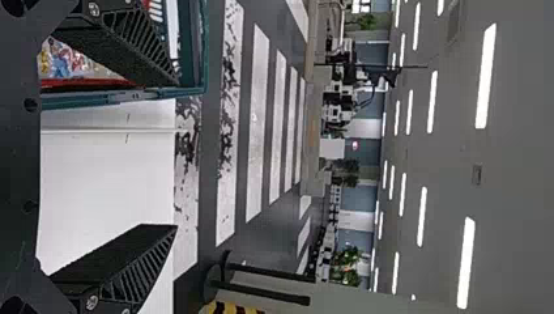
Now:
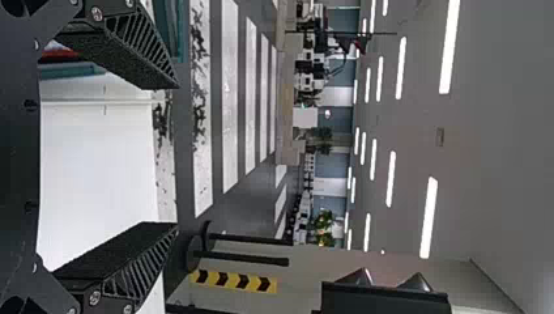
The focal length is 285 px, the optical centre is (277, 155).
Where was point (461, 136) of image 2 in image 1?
[502, 175]
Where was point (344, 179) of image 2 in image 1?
[371, 214]
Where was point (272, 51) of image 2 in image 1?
[301, 83]
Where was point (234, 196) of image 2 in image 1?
[256, 226]
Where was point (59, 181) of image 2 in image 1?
[72, 209]
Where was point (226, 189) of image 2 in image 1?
[249, 218]
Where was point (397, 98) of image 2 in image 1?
[429, 132]
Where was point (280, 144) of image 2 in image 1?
[305, 175]
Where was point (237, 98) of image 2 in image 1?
[264, 128]
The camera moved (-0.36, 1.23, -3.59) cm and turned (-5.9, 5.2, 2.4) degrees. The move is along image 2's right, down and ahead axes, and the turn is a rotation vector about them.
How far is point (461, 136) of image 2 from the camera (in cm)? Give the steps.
Same point in image 1: (502, 175)
Lens distortion: small
Corrected for the turn = (502, 175) rotated by (5.9, -5.2, -2.4) degrees = (463, 137)
Disparity in x = 463 - 461 = 2 px, too small to triangulate
Depth ≈ 320.3 cm
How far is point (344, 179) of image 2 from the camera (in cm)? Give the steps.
Same point in image 1: (371, 214)
Lens distortion: small
Corrected for the turn = (371, 214) rotated by (5.9, -5.2, -2.4) degrees = (344, 180)
Disparity in y = 180 - 179 = 1 px, too small to triangulate
Depth ≈ 1309.2 cm
